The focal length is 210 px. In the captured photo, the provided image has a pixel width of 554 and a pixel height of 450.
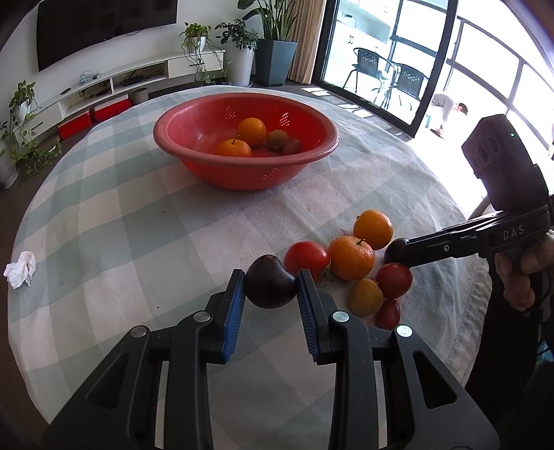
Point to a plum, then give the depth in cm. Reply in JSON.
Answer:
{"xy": [269, 286], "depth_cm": 10.6}

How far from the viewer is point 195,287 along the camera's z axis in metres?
0.143

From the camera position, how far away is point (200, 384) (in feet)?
0.155

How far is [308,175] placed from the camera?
238 millimetres

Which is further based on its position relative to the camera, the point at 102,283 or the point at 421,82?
the point at 421,82

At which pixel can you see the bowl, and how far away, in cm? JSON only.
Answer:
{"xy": [321, 152], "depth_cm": 16.9}

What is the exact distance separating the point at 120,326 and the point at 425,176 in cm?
43.8

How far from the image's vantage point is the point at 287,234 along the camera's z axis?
18.4cm

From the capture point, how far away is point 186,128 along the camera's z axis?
23.0 cm

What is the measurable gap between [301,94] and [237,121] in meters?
2.042

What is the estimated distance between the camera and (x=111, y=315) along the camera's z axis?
0.114m

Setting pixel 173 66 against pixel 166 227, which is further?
pixel 173 66

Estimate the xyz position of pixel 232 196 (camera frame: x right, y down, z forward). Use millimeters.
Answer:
(-37, -25, 206)

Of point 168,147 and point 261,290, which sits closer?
point 261,290

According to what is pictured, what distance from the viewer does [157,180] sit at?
208 millimetres

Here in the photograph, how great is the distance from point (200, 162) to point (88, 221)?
14.2cm

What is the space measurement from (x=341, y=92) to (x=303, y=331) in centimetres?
265.1

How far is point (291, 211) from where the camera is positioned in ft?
0.662

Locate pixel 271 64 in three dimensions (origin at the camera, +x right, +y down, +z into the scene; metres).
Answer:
(0.015, -1.580, 1.729)
